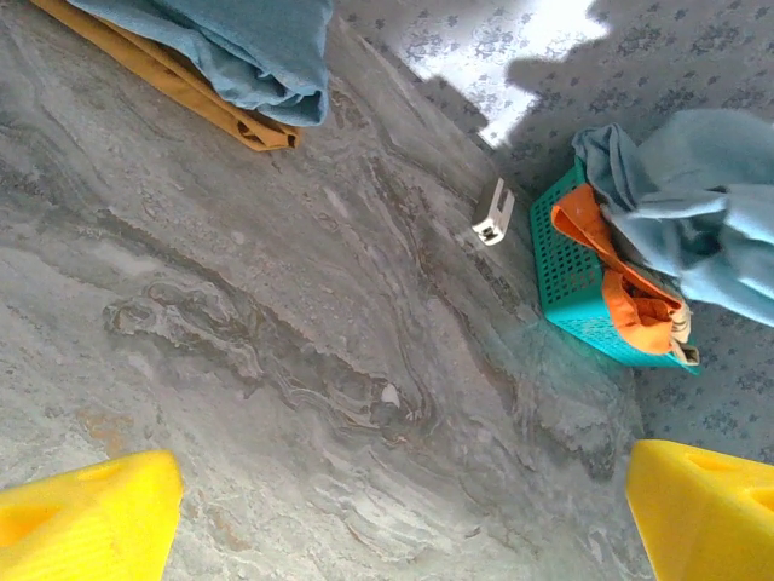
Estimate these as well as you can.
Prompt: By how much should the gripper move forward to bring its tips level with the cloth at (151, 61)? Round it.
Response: 28 cm

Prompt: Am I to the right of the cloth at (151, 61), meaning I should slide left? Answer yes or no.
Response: Yes

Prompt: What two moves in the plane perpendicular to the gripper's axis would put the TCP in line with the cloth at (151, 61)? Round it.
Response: 17 cm left, 8 cm up

